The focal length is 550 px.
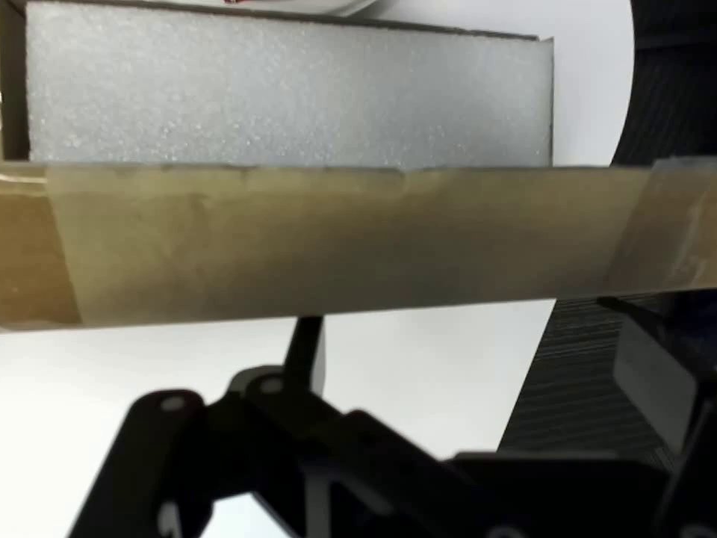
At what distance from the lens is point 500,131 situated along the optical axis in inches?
10.45

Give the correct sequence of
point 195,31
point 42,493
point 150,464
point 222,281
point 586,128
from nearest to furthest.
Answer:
point 150,464 → point 222,281 → point 195,31 → point 42,493 → point 586,128

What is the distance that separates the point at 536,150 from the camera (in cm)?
27.2

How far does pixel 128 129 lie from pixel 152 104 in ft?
0.046

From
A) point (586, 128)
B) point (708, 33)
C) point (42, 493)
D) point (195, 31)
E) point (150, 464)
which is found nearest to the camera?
point (150, 464)

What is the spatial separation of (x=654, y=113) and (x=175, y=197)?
1.372 meters

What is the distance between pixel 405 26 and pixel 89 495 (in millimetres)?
227

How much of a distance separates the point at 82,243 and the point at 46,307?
1.8 centimetres

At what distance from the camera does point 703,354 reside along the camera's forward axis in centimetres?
135.7

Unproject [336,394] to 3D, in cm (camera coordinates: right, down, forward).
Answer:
(-1.3, 7.4, 32.5)

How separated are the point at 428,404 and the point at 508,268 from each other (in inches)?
8.24

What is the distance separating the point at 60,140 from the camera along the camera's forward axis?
22.3 cm

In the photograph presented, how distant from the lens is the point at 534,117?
269mm

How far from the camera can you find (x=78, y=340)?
0.947 ft

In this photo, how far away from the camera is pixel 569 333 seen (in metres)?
1.277

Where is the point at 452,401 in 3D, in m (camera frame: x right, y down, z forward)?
(0.059, 0.082, 0.339)

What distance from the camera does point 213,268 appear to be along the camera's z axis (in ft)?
0.417

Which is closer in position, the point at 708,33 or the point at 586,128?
the point at 586,128

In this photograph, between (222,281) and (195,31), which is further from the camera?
(195,31)

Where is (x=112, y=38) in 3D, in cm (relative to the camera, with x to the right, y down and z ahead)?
(-9.9, -9.2, 22.2)

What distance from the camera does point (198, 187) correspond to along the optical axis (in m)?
0.116

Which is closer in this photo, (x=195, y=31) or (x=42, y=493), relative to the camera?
(x=195, y=31)

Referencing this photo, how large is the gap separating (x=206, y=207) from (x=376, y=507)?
71 mm
